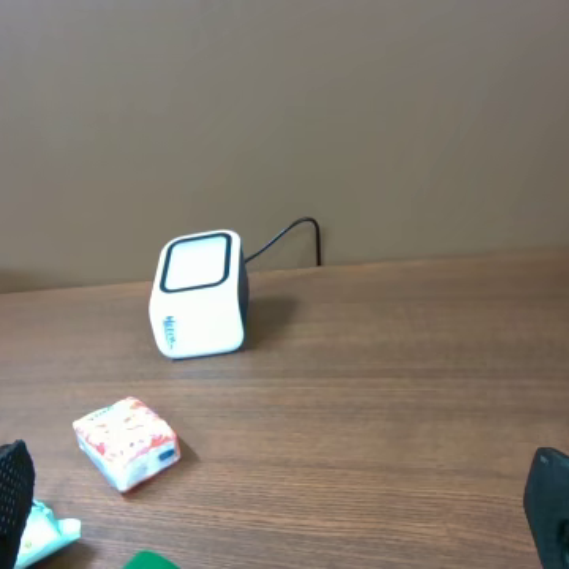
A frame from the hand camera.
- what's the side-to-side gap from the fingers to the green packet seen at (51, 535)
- left: 139 millimeters
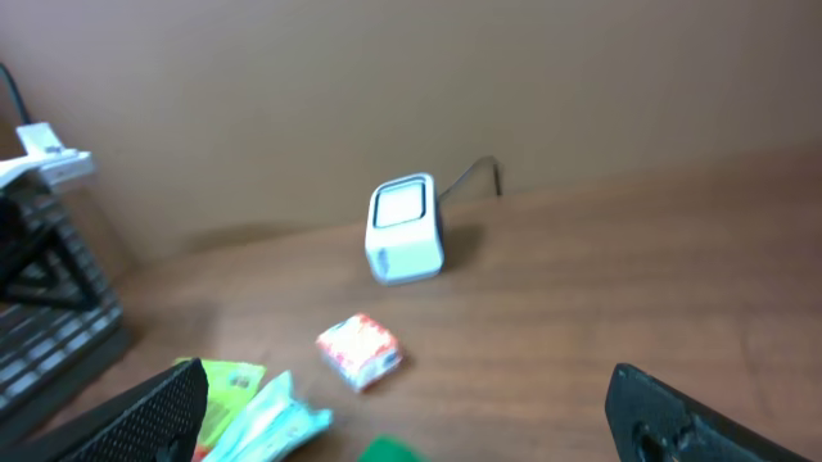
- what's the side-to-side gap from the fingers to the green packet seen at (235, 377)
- left: 169 millimeters
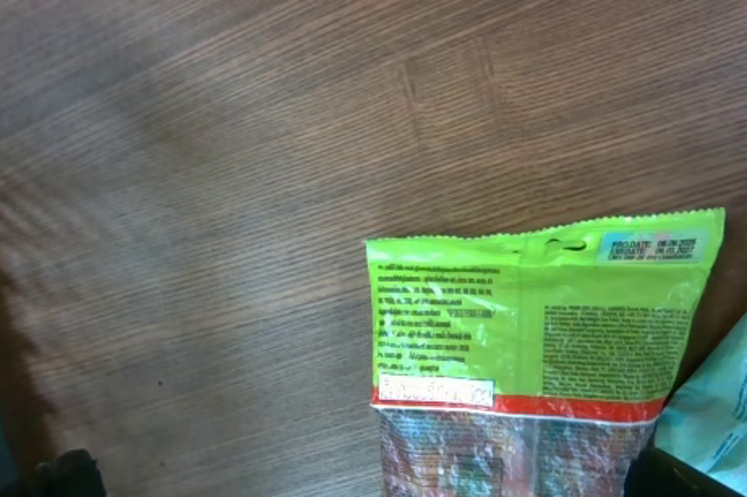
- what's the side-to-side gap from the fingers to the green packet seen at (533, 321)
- right: 69 millimeters
